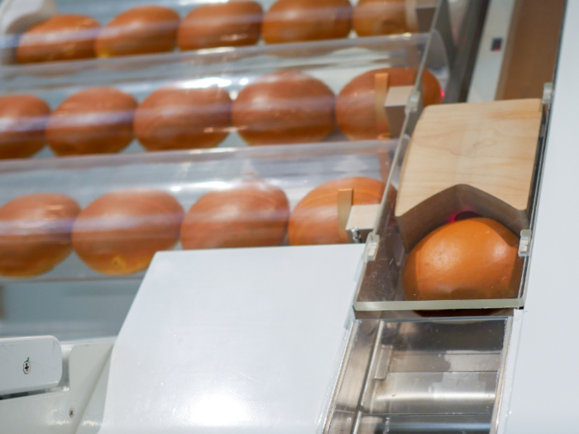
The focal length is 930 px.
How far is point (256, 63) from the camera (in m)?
1.03
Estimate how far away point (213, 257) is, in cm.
83.1
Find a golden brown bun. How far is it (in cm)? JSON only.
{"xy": [464, 263], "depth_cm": 73.1}
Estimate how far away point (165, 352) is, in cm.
75.7
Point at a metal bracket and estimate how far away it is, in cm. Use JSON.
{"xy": [361, 221], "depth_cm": 80.4}
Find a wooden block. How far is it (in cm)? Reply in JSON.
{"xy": [469, 165], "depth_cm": 79.3}
